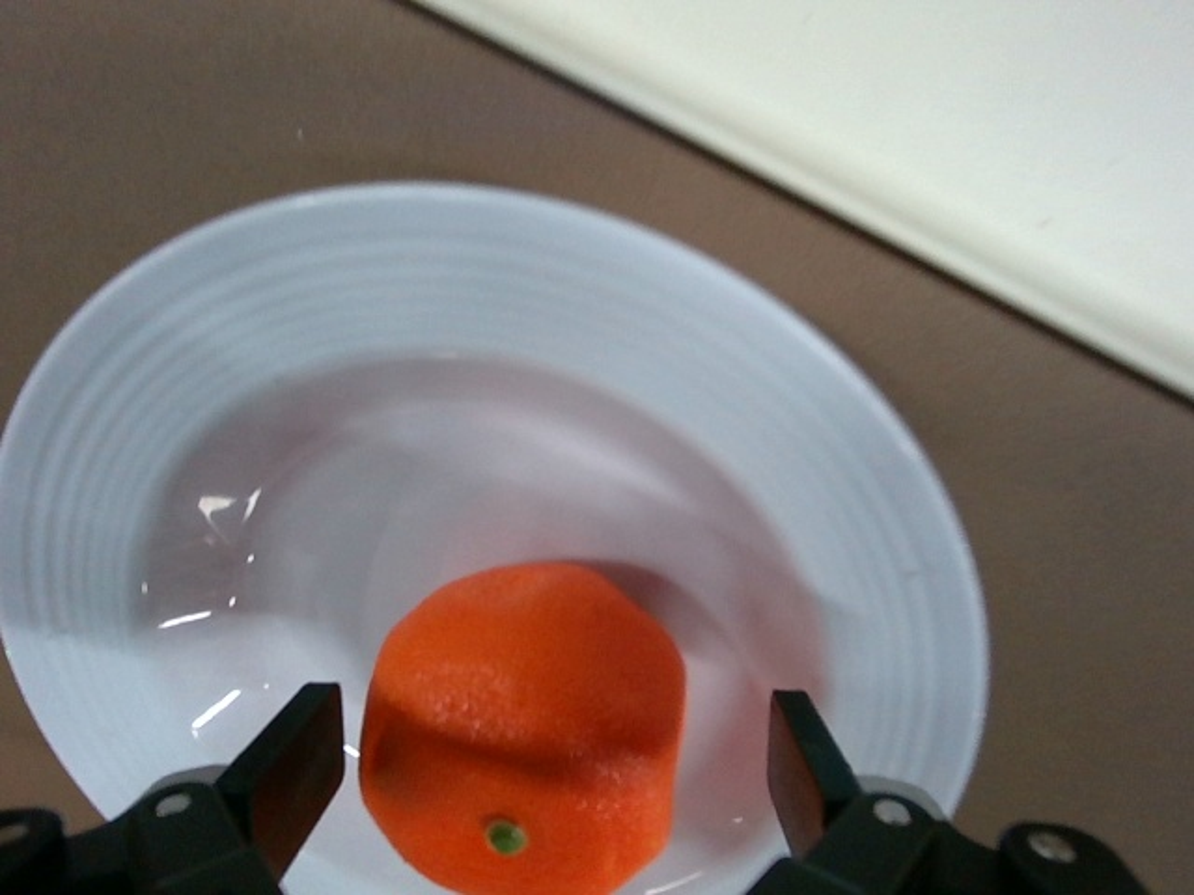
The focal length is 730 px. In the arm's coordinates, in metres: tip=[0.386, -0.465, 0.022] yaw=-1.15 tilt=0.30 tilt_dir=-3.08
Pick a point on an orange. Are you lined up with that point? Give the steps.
Orange: at (525, 720)
Going straight down, the gripper lands at: (557, 728)
Gap right in the picture ≈ -0.001 m
Gap up in the picture ≈ 0.025 m
Picture right, in the arm's axes = (cos(yaw), sin(yaw)) = (cos(-1.15), sin(-1.15)) = (0.408, -0.913)
Picture up, in the arm's axes = (-sin(yaw), cos(yaw)) = (0.913, 0.408)
Move = gap right × picture right + gap up × picture up = -0.001 × (0.408, -0.913) + 0.025 × (0.913, 0.408) = (0.022, 0.011) m
New position = tip + move = (0.386, -0.465) + (0.022, 0.011) = (0.408, -0.454) m
Length of the move = √(0.022² + 0.011²) = 0.025 m
Lined up (within 0.02 m)? 0.025 ≥ 0.02, so no
